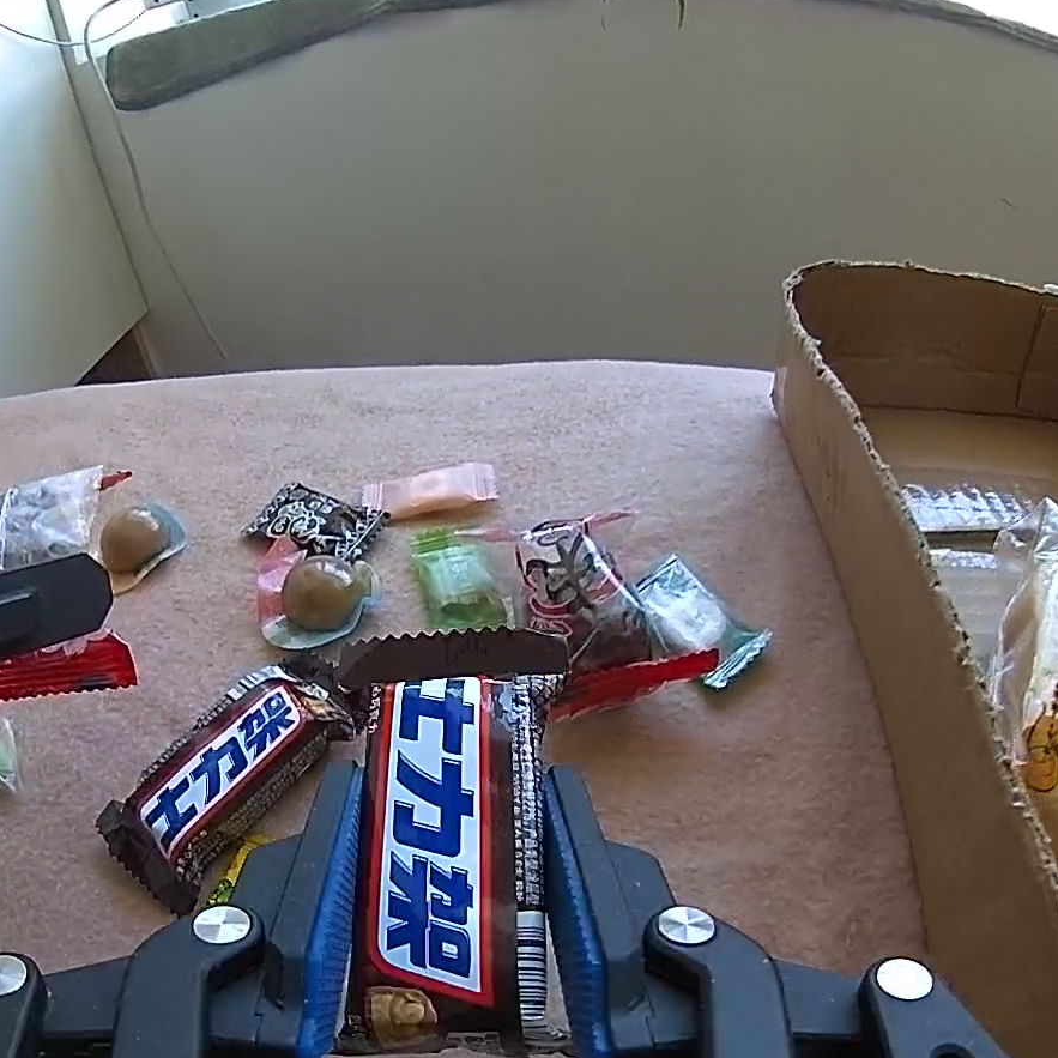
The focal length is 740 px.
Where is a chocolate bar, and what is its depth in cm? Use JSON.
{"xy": [261, 737], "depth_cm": 18.4}
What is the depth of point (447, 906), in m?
0.10
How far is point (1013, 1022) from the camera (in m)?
0.09
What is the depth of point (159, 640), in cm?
23.6
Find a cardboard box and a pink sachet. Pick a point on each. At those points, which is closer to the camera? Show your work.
Cardboard box: at (894, 314), depth ≈ 23.1 cm
Pink sachet: at (454, 488), depth ≈ 25.8 cm
Depths: 23.1 < 25.8
Closer: cardboard box
